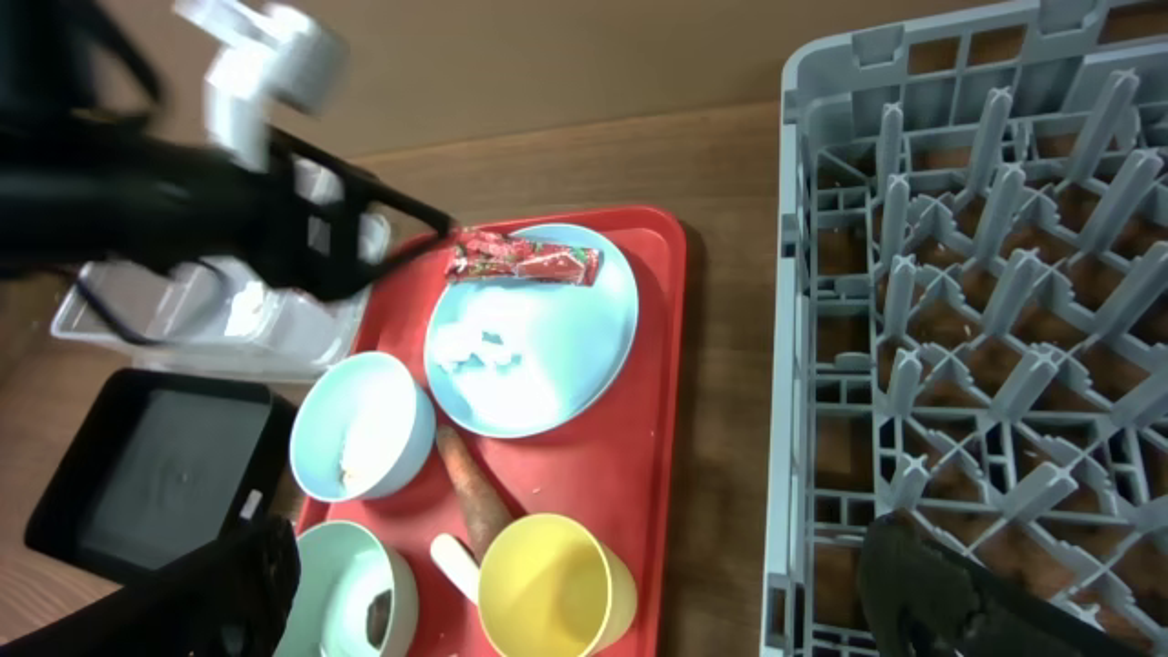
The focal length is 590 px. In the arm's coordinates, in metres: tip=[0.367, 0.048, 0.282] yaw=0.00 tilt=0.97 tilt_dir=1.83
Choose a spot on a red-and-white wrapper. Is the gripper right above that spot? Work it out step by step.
Red-and-white wrapper: at (493, 256)
Going straight down, the gripper lands at: (757, 618)
Offset right in the picture ≈ -0.179 m
Offset up in the picture ≈ 0.277 m
Picture right, in the arm's axes = (cos(yaw), sin(yaw)) = (cos(0.00), sin(0.00)) = (1.000, 0.000)
Picture up, in the arm's axes = (-sin(yaw), cos(yaw)) = (0.000, 1.000)
Move = offset right × picture right + offset up × picture up = -0.179 × (1.000, 0.000) + 0.277 × (0.000, 1.000) = (-0.179, 0.277) m
Target = tip + move = (0.367, 0.048) + (-0.179, 0.277) = (0.188, 0.325) m
Distance to move = √((-0.179)² + 0.277²) = 0.330 m
Lined up (within 0.02 m)? 0.330 ≥ 0.02, so no
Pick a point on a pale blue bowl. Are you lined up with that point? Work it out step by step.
Pale blue bowl: at (367, 382)
Going straight down, the gripper lands at: (757, 618)
Offset right in the picture ≈ -0.283 m
Offset up in the picture ≈ 0.174 m
Picture right, in the arm's axes = (cos(yaw), sin(yaw)) = (cos(0.00), sin(0.00)) = (1.000, 0.000)
Picture up, in the arm's axes = (-sin(yaw), cos(yaw)) = (0.000, 1.000)
Move = offset right × picture right + offset up × picture up = -0.283 × (1.000, 0.000) + 0.174 × (0.000, 1.000) = (-0.283, 0.174) m
Target = tip + move = (0.367, 0.048) + (-0.283, 0.174) = (0.084, 0.222) m
Distance to move = √((-0.283)² + 0.174²) = 0.332 m
Lined up (within 0.02 m)? 0.332 ≥ 0.02, so no
